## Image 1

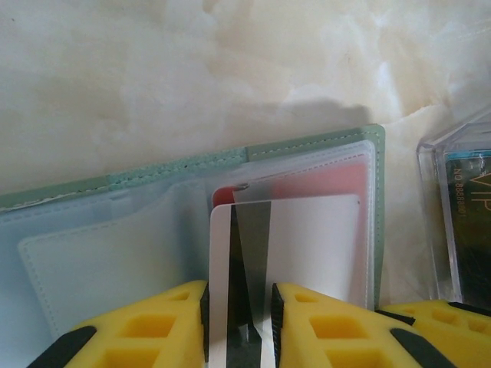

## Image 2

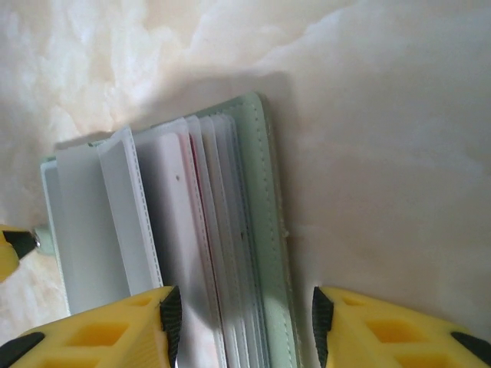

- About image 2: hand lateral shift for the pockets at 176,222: Left: 0.9 inches.
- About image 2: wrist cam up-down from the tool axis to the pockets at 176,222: Up: 0.8 inches.
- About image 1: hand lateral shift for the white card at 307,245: Right: 0.8 inches.
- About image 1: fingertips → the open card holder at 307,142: 2.4 inches.
